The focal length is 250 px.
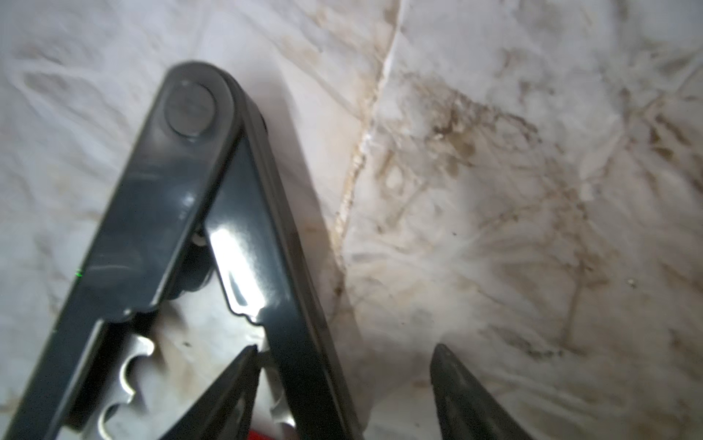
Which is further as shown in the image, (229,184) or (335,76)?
(335,76)

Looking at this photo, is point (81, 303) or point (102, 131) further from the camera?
point (102, 131)

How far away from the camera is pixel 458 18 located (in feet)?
0.339

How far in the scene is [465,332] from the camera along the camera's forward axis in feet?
0.329

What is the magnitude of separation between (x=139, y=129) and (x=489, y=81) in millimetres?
153

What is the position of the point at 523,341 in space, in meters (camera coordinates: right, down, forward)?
(0.071, 0.046, 0.099)

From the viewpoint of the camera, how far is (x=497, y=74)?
10.2 cm

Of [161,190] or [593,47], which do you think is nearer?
[161,190]

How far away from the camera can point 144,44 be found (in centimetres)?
11.0

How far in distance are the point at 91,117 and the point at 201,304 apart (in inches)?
3.68

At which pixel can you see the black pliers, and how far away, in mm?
(159, 228), 80 mm

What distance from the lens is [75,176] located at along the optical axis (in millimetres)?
110

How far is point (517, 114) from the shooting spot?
0.101 m

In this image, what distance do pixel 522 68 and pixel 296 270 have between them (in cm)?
11.9

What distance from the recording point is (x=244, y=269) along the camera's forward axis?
8.4 cm

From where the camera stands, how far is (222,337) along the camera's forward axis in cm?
10.5

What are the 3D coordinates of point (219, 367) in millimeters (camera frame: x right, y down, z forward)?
(-54, 59, 104)

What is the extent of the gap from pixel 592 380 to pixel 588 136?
9.1 cm
